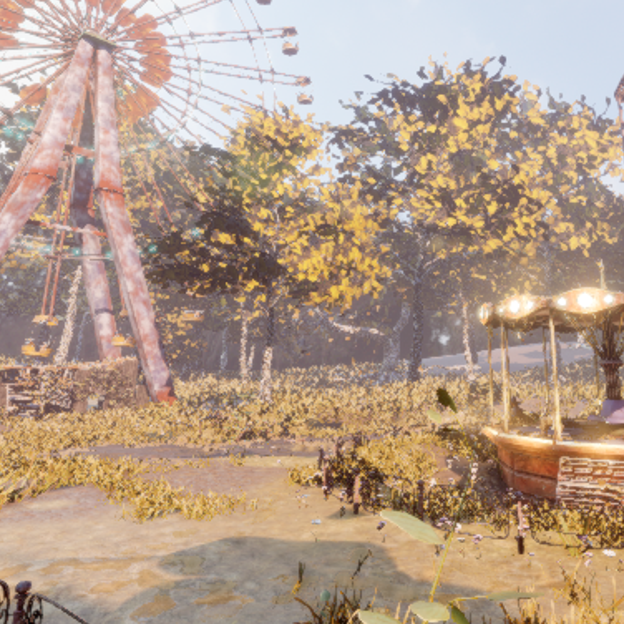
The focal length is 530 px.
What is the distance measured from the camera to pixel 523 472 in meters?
14.5

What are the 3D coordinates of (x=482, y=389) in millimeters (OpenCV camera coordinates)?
(11584, 4983, 35351)

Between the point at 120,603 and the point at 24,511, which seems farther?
the point at 24,511

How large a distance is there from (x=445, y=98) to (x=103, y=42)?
27.0m

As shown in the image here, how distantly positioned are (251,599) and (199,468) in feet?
34.5

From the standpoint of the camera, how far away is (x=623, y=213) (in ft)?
179

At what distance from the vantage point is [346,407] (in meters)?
36.0

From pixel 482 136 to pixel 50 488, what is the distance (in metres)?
43.0

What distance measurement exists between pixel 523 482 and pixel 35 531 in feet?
37.0

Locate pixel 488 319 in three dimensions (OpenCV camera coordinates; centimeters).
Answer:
(546, 18, 1576)

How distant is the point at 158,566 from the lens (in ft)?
33.3

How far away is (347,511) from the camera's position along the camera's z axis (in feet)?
42.4

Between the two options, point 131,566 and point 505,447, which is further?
point 505,447

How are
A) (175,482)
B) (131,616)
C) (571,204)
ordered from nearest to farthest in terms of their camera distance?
(131,616), (175,482), (571,204)

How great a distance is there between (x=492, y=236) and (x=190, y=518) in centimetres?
3911

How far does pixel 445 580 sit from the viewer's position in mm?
8867

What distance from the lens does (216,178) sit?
116ft

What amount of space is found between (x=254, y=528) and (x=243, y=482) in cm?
462

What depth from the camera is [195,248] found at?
32.4 metres

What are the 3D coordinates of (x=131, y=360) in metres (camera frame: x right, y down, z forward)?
(-12.39, 3.01, 41.83)

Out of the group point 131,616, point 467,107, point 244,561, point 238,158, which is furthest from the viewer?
point 467,107

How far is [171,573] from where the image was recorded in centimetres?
980

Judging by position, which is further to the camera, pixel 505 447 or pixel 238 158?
pixel 238 158
